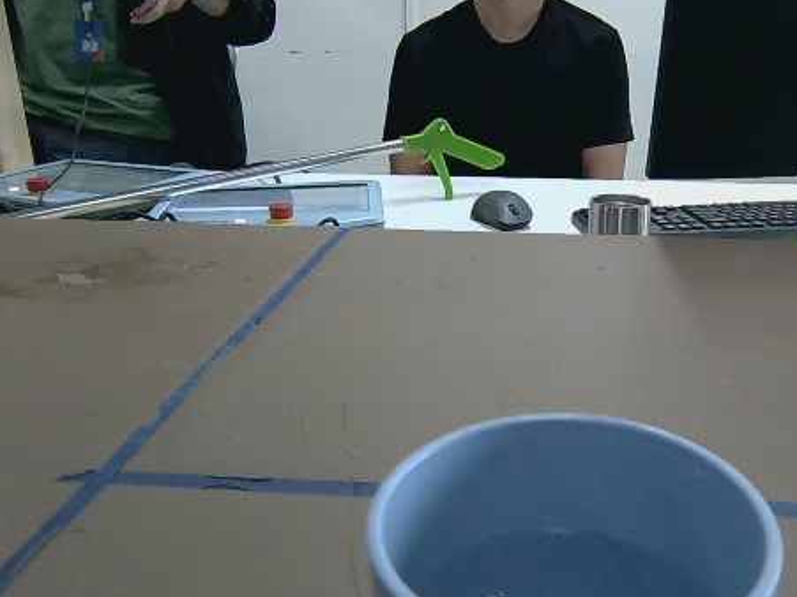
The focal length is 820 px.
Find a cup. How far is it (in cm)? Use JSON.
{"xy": [576, 567], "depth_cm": 19.7}
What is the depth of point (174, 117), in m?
1.724
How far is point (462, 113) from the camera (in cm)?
153.7
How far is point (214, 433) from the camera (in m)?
0.391
